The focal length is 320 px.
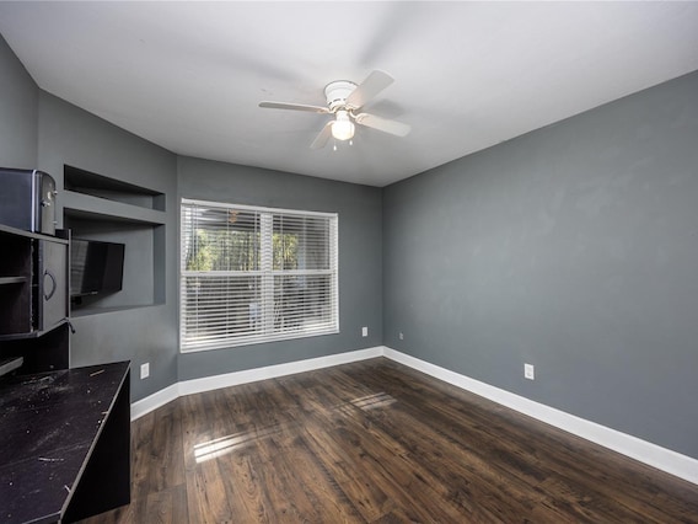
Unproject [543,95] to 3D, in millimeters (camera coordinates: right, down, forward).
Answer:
(1375, -1172, 2204)

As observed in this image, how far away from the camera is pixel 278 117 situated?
8.20ft

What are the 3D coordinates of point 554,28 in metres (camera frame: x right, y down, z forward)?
(1.04, -1.18, 1.58)

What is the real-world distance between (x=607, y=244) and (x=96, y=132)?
4.04 m

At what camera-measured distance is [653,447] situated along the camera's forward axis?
210 centimetres

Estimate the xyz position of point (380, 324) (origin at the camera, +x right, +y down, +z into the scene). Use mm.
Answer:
(473, 923, 4688)

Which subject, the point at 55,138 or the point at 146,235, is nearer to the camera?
the point at 55,138

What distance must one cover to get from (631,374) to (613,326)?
338mm

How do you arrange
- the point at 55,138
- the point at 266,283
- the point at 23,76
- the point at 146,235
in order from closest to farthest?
the point at 23,76 < the point at 55,138 < the point at 146,235 < the point at 266,283

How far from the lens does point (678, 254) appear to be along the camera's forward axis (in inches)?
78.9

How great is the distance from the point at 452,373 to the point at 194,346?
287 cm

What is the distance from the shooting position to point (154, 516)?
174 cm

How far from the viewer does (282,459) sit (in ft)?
7.33

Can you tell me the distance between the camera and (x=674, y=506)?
68.7 inches

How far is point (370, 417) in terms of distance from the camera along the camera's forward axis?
2.81 metres

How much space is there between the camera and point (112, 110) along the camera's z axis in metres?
2.42

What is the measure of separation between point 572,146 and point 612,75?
63 centimetres

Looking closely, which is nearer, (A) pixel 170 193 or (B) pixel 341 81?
(B) pixel 341 81

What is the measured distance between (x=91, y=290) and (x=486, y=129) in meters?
3.65

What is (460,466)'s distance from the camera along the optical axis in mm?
2128

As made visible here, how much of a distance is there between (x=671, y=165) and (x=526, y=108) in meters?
0.99

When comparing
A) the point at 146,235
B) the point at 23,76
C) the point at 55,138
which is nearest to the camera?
the point at 23,76
